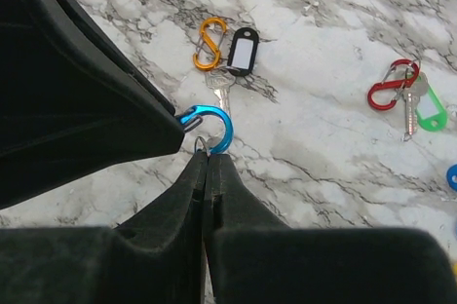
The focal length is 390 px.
Operator: In a left-to-right scan of the image, is the red carabiner met before or after the midpoint?
Robot: after
Operator: If you ran np.fliplr on the photo, which side would the red carabiner appear on, left or right?
Robot: left
